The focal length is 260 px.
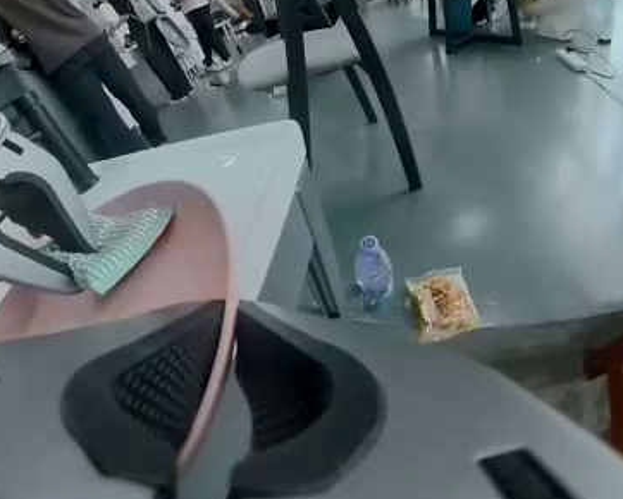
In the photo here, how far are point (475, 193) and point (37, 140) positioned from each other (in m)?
0.979

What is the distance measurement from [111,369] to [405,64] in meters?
1.727

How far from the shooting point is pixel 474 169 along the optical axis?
2.479 ft

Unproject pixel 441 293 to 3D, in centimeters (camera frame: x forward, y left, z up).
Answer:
(56.3, -27.2, -9.9)

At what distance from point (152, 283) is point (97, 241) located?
62mm

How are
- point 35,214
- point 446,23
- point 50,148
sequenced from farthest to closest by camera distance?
1. point 446,23
2. point 50,148
3. point 35,214

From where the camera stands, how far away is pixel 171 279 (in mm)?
145

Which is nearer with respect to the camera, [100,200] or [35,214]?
[35,214]

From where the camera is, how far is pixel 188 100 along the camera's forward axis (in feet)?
6.741

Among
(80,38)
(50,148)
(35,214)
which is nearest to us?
(35,214)

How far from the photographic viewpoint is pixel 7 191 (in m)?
0.094

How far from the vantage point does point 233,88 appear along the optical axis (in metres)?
1.910

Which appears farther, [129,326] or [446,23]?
[446,23]

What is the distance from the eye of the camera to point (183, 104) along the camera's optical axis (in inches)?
80.21

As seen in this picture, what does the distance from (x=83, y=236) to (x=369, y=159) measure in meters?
0.886

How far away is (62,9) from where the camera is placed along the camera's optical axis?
0.462 m

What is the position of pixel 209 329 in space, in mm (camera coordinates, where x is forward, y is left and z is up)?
(97, 38, -33)

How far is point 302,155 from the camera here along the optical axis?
23.5 cm

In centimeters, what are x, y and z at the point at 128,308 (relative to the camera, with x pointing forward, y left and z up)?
(14.5, 11.4, -4.6)

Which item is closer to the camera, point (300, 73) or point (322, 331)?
point (322, 331)

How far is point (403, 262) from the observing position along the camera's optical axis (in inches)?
25.41

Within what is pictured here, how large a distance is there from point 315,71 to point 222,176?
0.409m

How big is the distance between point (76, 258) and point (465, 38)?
6.508ft
